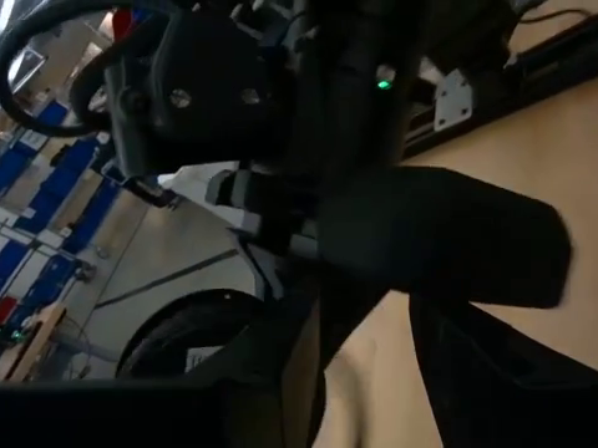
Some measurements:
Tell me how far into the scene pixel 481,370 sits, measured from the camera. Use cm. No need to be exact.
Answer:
Approx. 7 cm.
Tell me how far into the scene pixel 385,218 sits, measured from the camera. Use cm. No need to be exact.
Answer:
Approx. 8 cm.
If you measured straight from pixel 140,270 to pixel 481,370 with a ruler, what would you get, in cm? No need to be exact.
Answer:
Approx. 453 cm.
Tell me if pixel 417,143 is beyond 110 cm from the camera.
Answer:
No.
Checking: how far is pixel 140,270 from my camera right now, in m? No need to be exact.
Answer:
Approx. 4.26 m.
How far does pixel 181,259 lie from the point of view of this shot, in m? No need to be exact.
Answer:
Approx. 3.52 m.
